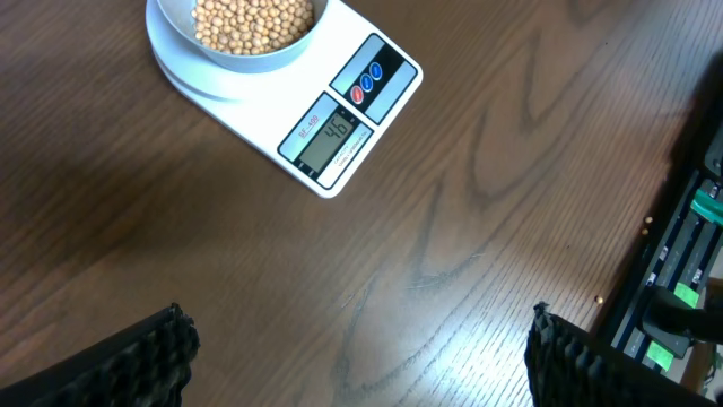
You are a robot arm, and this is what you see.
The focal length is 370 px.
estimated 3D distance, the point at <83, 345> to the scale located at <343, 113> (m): 0.27
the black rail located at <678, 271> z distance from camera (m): 0.34
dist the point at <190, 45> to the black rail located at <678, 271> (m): 0.47
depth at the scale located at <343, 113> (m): 0.32
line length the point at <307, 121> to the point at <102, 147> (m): 0.17
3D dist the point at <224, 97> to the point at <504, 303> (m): 0.30
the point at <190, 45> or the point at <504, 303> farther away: point at <504, 303>
